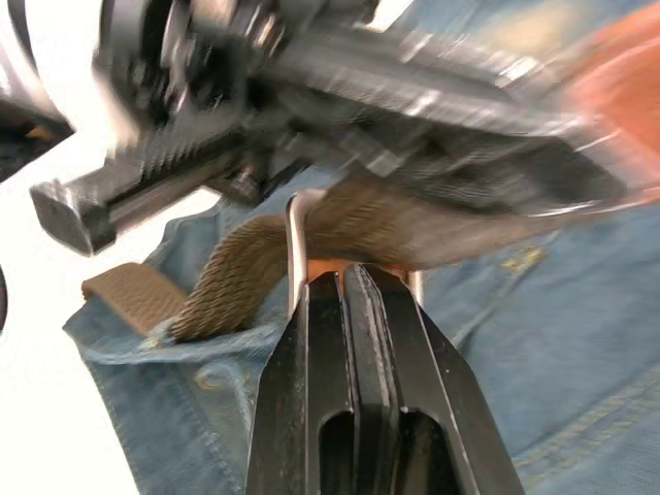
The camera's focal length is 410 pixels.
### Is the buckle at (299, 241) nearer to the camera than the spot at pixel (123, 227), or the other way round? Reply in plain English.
The closer one is the spot at pixel (123, 227).

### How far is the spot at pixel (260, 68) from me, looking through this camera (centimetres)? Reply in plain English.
Around 7.4 cm.

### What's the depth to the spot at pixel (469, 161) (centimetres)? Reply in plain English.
Looks like 6.6 cm.

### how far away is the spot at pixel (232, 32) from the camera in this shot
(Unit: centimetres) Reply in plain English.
Somewhere near 7.3 cm.

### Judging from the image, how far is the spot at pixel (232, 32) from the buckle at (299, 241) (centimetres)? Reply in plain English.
Roughly 4.8 cm in a straight line.

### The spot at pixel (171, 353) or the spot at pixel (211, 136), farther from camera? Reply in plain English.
The spot at pixel (171, 353) is deeper.

